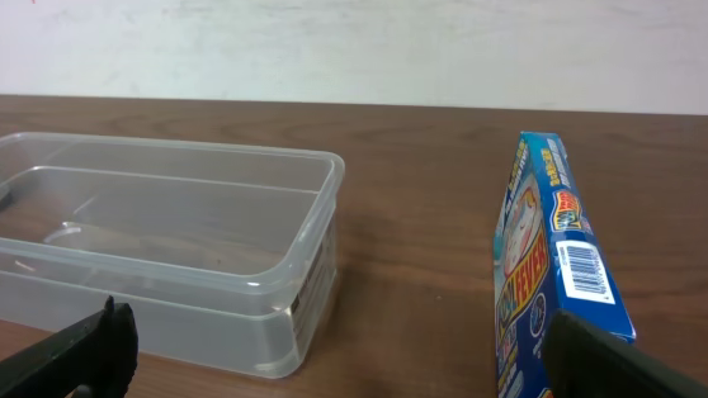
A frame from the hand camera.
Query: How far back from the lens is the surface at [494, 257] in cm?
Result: 32.7
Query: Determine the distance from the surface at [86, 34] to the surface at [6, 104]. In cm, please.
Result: 24.2
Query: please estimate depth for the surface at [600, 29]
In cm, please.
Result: 48.1
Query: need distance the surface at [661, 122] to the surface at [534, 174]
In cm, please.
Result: 37.3
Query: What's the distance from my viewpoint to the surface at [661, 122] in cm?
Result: 49.8
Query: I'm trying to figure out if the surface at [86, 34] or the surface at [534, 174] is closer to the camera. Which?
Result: surface at [534, 174]
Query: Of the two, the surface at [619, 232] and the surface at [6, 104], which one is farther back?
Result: surface at [6, 104]
